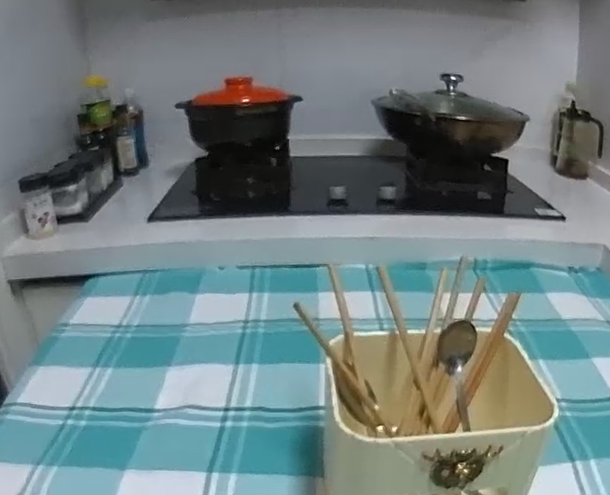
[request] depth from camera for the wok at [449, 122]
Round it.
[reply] 90 centimeters
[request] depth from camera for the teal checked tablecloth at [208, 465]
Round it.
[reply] 44 centimeters
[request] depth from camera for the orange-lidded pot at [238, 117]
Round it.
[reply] 96 centimeters
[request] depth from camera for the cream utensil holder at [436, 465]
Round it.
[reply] 31 centimeters
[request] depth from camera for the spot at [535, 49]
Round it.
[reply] 122 centimeters
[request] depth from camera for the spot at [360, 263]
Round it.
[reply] 81 centimeters
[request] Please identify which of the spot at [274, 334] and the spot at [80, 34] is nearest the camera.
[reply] The spot at [274, 334]
